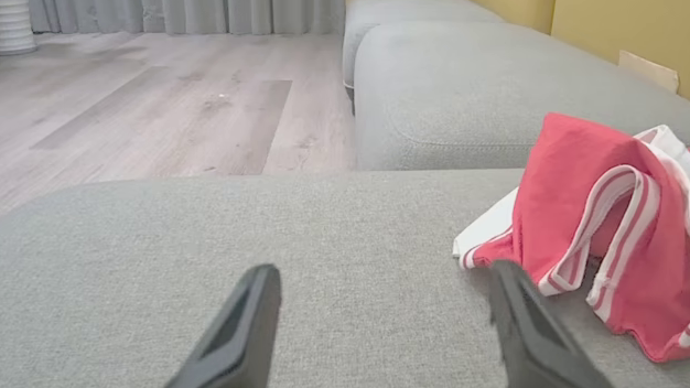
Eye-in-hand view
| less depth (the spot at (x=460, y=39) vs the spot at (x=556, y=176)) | the spot at (x=556, y=176) |
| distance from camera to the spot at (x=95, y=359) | 28.5 centimetres |
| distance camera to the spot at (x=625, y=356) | 26.6 centimetres |
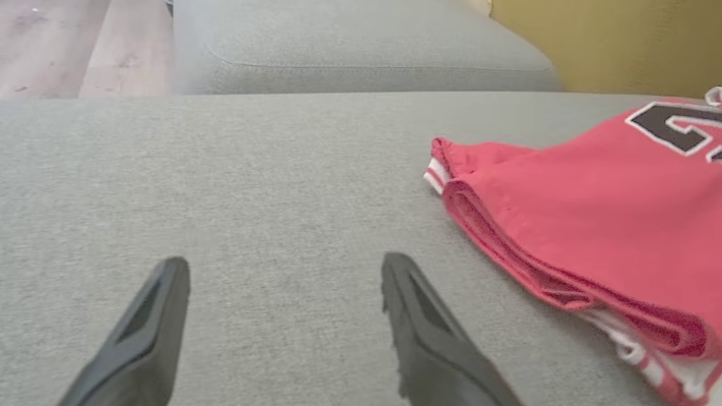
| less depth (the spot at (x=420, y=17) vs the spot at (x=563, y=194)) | the spot at (x=563, y=194) |
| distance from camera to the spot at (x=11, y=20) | 164.1 centimetres |
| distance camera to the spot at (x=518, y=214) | 27.8 centimetres |
